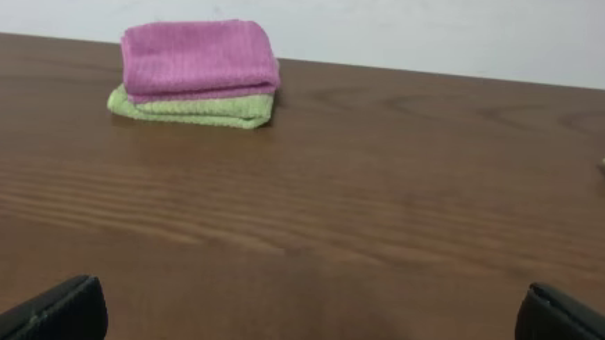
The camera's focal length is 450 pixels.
pixel x=211, y=78 observed depth:
45 cm.
depth of pixel x=328, y=197:
38 cm.
sensor-to-pixel x=583, y=335 distance:
7 cm.
pixel x=519, y=118 camera range:
51 cm.
pixel x=35, y=164 observed depth:
40 cm.
pixel x=372, y=64 depth value:
64 cm.
